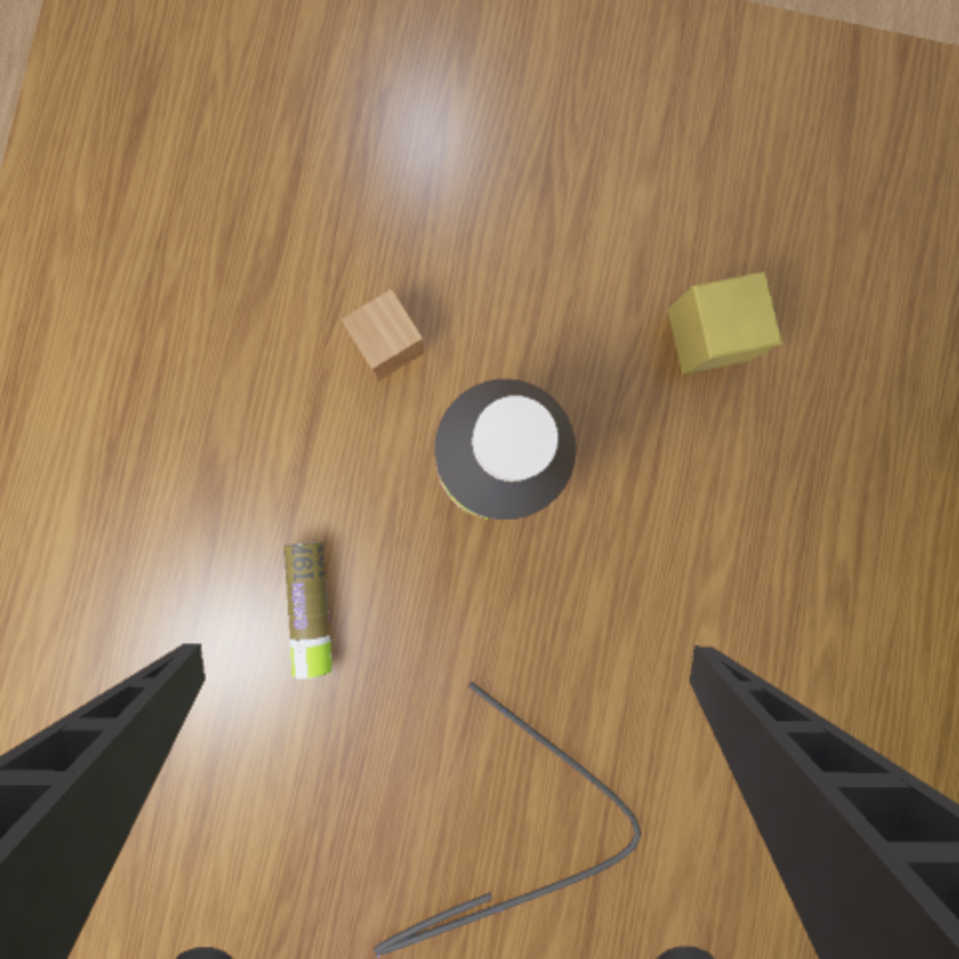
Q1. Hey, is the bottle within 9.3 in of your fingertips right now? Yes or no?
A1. yes

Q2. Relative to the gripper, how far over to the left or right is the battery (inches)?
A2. left: 3.0 in

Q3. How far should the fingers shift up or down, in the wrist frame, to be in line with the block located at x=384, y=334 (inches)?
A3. up: 1.5 in

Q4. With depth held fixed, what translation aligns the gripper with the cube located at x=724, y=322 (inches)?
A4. right: 5.5 in, up: 1.7 in

